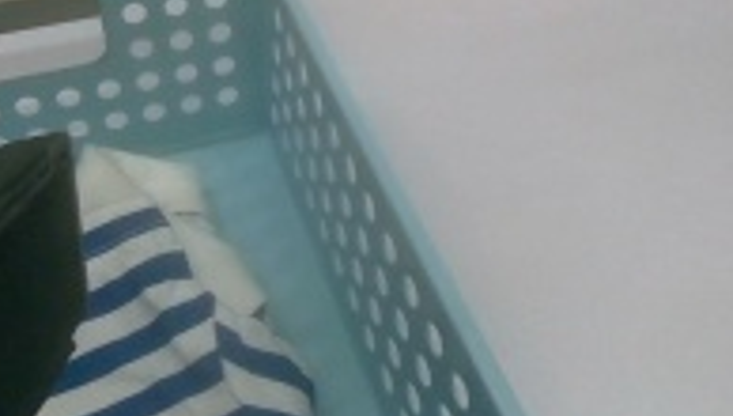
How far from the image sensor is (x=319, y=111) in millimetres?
263

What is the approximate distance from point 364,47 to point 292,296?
141 mm

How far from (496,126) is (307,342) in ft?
0.430

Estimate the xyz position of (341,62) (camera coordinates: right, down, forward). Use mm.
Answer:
(-12, -68, 378)

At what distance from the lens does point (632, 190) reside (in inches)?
13.27

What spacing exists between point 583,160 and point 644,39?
0.305 feet

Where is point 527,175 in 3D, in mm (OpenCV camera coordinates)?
(66, -14, 339)

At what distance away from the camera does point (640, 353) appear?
29.2 cm

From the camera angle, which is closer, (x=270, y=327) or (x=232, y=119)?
(x=270, y=327)

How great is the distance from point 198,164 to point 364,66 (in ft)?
0.307

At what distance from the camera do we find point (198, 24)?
0.297 meters

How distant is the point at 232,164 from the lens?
0.332 m

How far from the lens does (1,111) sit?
0.968 feet

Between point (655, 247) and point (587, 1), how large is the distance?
0.153m

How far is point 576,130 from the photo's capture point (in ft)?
1.170

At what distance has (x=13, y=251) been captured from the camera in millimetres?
75

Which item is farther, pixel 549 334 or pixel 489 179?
pixel 489 179

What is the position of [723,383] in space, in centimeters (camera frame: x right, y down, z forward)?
(12.1, 5.9, 28.6)

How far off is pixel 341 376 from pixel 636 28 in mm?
236

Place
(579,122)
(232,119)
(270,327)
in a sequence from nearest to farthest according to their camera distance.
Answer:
(270,327) < (232,119) < (579,122)

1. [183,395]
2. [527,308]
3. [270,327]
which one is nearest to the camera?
[183,395]

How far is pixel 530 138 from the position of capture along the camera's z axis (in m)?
0.352

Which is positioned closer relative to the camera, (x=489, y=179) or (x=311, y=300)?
(x=311, y=300)
